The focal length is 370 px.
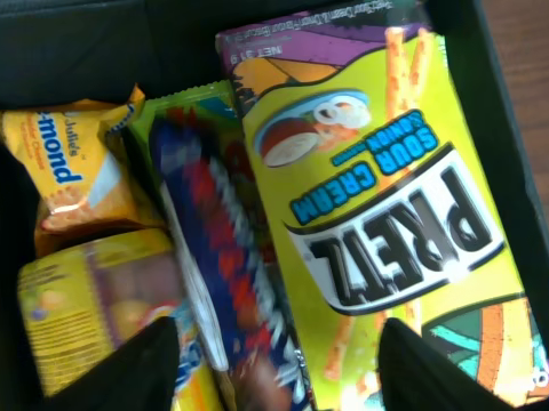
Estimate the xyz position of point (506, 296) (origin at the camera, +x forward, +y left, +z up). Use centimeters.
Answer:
(11.7, -7.4, -2.9)

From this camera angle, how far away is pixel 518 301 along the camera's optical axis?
117mm

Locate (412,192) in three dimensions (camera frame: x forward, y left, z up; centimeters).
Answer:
(12.2, -4.5, 0.4)

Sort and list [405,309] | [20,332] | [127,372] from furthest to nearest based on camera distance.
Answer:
[20,332]
[405,309]
[127,372]

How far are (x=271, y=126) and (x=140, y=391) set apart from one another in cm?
8.7

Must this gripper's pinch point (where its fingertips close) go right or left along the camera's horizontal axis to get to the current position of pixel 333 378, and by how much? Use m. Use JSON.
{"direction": "right", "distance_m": 0.019}

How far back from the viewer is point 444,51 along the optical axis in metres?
0.136

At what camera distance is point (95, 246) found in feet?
0.432

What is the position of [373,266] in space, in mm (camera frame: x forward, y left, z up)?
(118, -31, -19)

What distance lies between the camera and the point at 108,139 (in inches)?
5.64

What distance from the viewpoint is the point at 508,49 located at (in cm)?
22.6

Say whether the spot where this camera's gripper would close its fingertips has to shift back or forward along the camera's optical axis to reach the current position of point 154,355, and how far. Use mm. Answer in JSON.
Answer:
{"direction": "back", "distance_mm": 17}

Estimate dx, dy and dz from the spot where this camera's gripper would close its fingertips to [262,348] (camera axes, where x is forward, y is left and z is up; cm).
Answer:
(3.5, 0.4, -1.7)

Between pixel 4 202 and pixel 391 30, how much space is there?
0.162m

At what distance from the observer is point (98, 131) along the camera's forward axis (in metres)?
0.140

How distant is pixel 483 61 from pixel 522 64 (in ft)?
0.421

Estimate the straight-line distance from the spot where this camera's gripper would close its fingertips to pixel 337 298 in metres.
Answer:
0.031

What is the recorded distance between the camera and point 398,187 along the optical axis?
122 mm

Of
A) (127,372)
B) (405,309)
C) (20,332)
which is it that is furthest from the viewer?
(20,332)

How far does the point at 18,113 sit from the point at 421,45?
0.152m

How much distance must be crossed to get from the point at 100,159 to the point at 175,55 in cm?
4.9

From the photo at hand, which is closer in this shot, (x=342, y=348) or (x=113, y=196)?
(x=342, y=348)

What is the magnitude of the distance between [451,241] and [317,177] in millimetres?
48

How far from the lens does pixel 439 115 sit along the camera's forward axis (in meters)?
0.127

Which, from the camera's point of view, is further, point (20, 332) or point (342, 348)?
point (20, 332)

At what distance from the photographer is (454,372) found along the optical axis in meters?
0.065

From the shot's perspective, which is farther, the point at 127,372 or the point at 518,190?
the point at 518,190
